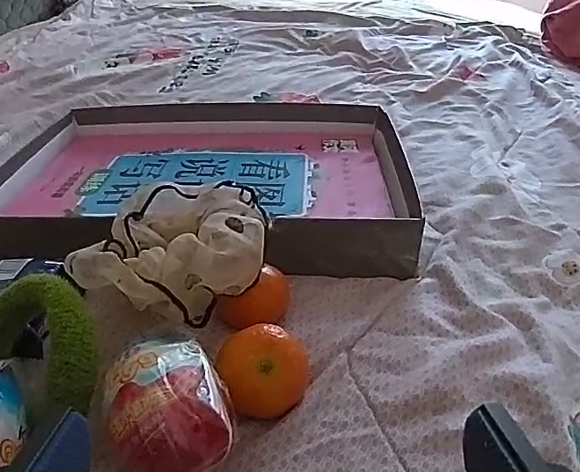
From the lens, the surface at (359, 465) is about 0.197 metres away.
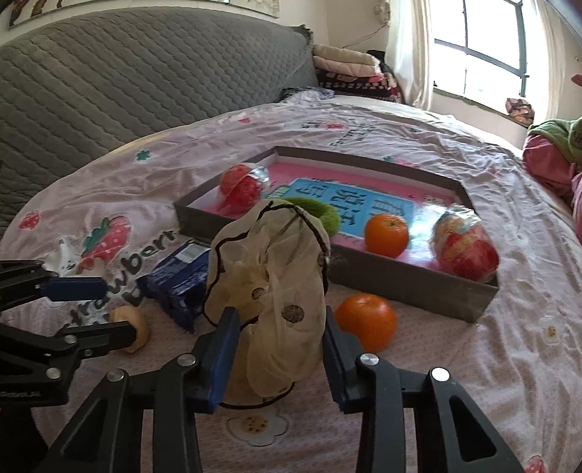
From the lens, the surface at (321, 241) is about 0.105 metres away.
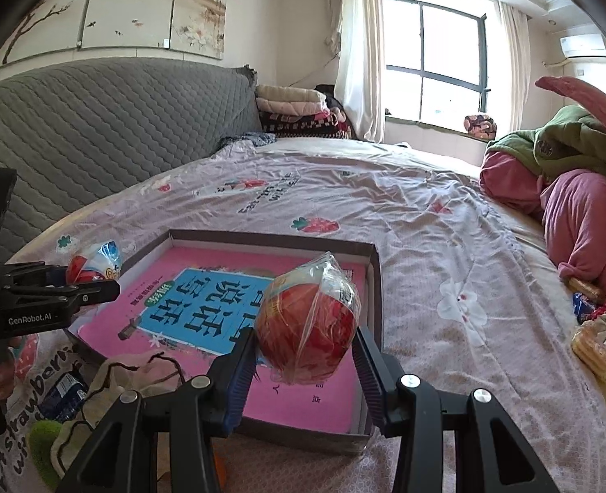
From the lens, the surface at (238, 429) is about 0.123 metres away.
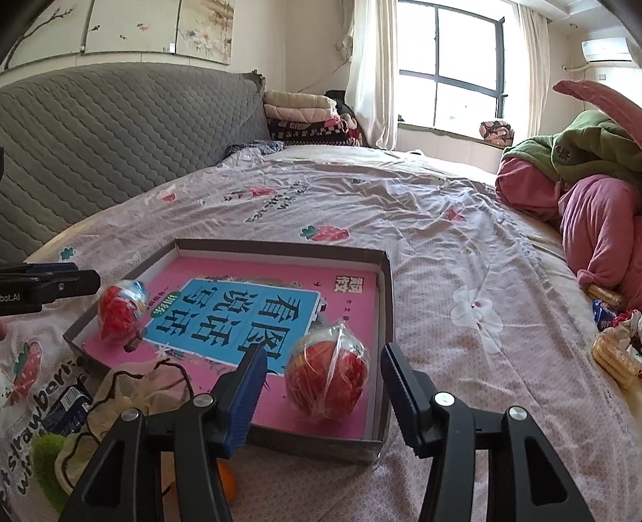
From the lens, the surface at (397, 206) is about 0.527 metres away.
